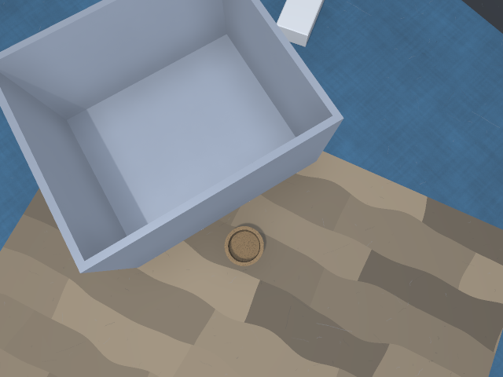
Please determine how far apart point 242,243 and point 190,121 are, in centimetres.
13 centimetres

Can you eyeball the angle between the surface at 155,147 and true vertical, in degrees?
90 degrees

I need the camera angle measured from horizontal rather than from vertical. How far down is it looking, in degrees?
78 degrees

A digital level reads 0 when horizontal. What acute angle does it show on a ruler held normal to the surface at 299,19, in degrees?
90 degrees

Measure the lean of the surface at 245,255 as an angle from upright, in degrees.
90 degrees

